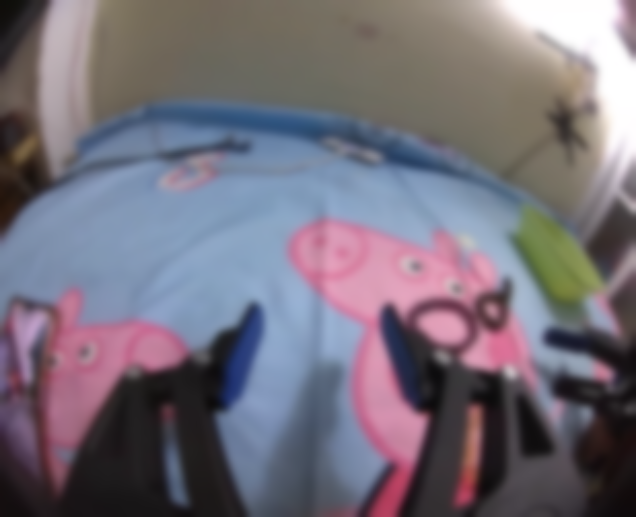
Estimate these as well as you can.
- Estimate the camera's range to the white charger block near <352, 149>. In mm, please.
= 344
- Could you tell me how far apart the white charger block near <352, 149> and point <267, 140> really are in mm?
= 126
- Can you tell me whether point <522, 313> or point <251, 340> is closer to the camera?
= point <251, 340>
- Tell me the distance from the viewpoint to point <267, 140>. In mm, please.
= 327
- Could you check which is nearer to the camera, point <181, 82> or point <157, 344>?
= point <157, 344>
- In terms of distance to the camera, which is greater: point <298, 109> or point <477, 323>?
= point <298, 109>
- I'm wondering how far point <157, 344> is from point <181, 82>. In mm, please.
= 424
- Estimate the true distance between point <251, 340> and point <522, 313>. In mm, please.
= 252
